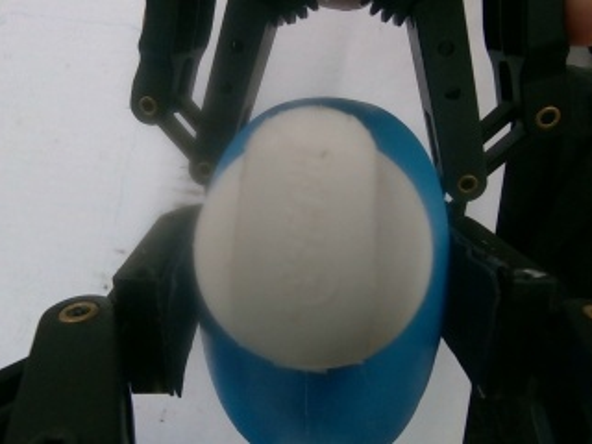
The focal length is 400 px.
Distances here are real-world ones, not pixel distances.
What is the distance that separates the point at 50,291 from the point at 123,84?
18.9 centimetres

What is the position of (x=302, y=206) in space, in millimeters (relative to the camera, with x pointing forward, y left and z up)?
(71, -1, 3)

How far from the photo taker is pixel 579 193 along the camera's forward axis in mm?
397

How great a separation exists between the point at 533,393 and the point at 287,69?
0.311 m

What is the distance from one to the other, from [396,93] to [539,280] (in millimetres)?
285

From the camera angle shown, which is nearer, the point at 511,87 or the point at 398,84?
the point at 511,87

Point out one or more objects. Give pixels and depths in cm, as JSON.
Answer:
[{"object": "white cap", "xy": [315, 254], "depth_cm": 7.3}]

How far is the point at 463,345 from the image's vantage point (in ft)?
0.285

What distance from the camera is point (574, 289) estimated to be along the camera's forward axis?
15.74 inches

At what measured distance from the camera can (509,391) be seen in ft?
0.260

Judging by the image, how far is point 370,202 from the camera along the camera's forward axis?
7.3 centimetres

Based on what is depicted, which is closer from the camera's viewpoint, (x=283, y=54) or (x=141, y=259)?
(x=141, y=259)

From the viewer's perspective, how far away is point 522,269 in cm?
7.4

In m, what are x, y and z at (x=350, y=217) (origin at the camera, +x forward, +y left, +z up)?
(0.072, -0.010, 0.001)

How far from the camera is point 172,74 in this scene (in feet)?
0.315

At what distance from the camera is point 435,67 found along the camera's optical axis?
0.315ft

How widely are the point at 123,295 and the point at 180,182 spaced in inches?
10.59
